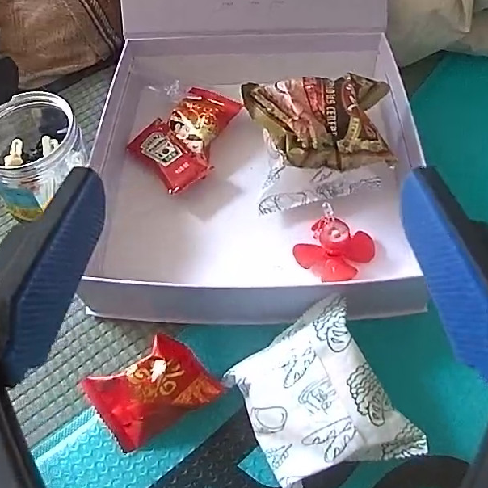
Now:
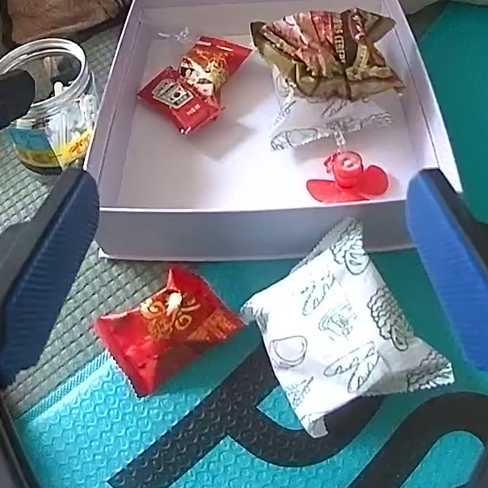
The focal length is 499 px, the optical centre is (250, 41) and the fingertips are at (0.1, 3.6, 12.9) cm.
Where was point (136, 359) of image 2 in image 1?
[122, 419]
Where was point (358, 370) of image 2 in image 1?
[335, 442]
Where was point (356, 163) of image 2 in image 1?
[344, 232]
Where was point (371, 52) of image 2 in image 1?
[363, 124]
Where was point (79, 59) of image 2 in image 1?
[66, 114]
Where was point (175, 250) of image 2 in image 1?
[161, 312]
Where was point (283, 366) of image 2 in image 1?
[264, 431]
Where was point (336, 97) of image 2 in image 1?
[326, 166]
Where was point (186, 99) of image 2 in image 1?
[174, 156]
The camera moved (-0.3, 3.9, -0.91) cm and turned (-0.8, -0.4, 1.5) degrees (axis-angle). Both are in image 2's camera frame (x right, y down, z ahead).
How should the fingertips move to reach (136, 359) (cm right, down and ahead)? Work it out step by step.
Same point in image 1: (122, 419)
Lens distortion: too large to triangulate
Estimated depth ≈ 23.3 cm
Right of the camera ≈ -6.4 cm
Down from the camera ≈ 17.9 cm
Offset = (right, down, depth) - fingertips = (-6.4, 17.9, 23.3) - (0.1, 3.6, 12.9) = (-6.5, 14.3, 10.4) cm
Would the fingertips close on that exact spot? no
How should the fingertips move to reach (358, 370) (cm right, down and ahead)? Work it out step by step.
Same point in image 1: (335, 442)
Lens distortion: too large to triangulate
Estimated depth ≈ 20.1 cm
Right of the camera ≈ 5.3 cm
Down from the camera ≈ 16.1 cm
Offset = (right, down, depth) - fingertips = (5.3, 16.1, 20.1) - (0.1, 3.6, 12.9) = (5.2, 12.5, 7.2) cm
Would the fingertips close on that exact spot? no
